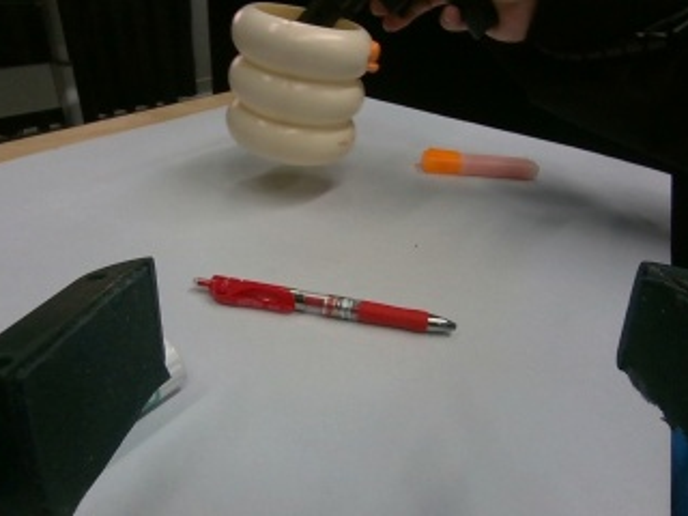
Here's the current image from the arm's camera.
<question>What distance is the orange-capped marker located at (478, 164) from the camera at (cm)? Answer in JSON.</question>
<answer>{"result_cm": 46}</answer>
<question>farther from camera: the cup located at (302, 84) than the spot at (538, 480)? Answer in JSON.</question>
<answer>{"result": true}</answer>
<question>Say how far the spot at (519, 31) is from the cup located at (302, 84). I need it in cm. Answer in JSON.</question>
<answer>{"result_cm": 17}</answer>
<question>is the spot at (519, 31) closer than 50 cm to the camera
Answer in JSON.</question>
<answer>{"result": true}</answer>
